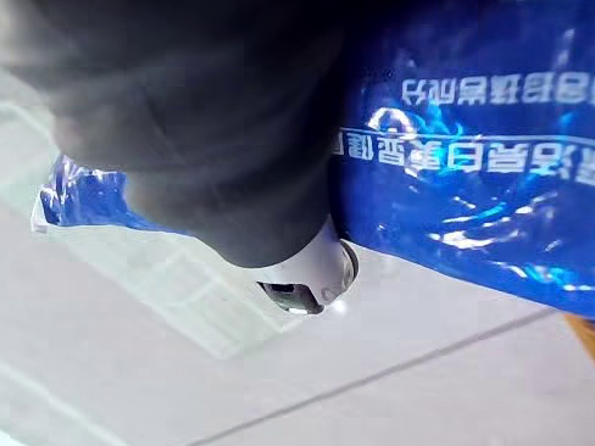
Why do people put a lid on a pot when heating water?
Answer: A lid keeps heat in, so the water boils sooner.
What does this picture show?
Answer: A blurry close-up shows a shiny blue package with white Chinese-style characters that look flipped, next to a large dark shape and a white rounded part, over a pale surface.
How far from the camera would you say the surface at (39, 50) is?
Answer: Around 5 cm
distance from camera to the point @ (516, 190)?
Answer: Around 6 cm
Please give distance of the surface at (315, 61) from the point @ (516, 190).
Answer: Around 4 cm
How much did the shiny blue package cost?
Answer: Can't tell from the photo.
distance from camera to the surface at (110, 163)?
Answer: Around 6 cm
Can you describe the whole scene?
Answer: A glossy blue package with white lettering fills the right side, and a smaller bit of shiny blue material shows at the left. A large, blurry dark shape comes down from the top and ends near a white rounded part with a dark opening. Behind them is a pale surface with a thin dark line and faint reflections.
